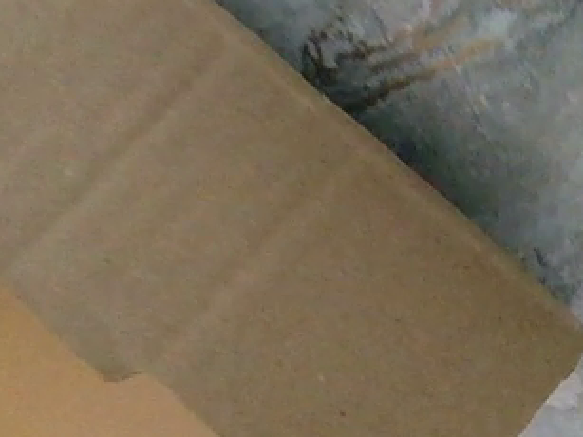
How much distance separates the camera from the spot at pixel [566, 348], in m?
0.10 m.

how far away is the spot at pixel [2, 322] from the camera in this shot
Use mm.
251 mm.

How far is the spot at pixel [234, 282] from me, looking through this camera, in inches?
4 in.

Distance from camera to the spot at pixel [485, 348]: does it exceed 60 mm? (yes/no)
Yes.

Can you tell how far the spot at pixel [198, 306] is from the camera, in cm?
11 cm.

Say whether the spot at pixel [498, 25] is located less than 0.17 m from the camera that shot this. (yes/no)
Yes.

